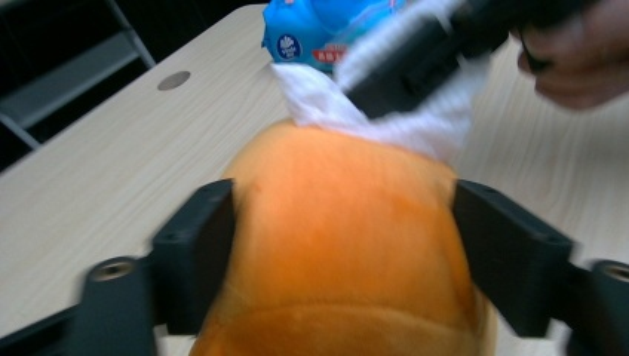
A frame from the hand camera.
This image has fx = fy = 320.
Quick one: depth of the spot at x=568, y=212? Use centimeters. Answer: 18.6 cm or so.
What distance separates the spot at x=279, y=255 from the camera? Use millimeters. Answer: About 77 mm from the camera.
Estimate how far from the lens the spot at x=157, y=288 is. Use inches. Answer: The spot at x=157, y=288 sits about 2.5 in away.
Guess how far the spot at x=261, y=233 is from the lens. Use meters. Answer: The depth is 0.081 m.
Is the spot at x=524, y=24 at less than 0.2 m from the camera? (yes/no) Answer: Yes
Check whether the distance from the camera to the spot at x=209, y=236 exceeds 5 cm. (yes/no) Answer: Yes
